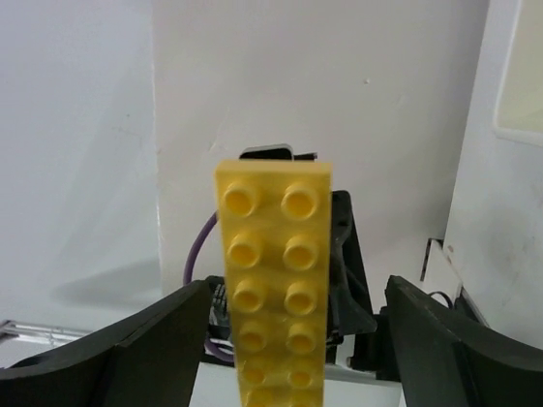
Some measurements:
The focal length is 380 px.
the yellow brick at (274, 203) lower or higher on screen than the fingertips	higher
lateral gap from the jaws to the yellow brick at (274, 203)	left 0.5 cm
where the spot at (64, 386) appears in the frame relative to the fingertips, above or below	below
